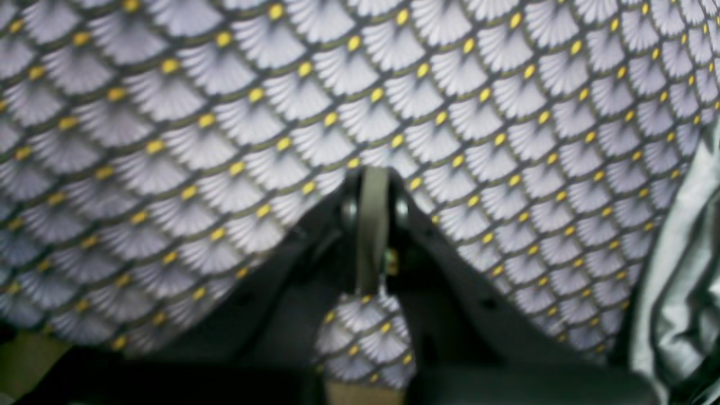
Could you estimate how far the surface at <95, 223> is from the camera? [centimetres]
15.9

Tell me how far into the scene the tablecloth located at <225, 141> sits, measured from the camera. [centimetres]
15.9

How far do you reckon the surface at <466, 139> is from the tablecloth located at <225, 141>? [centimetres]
13.3

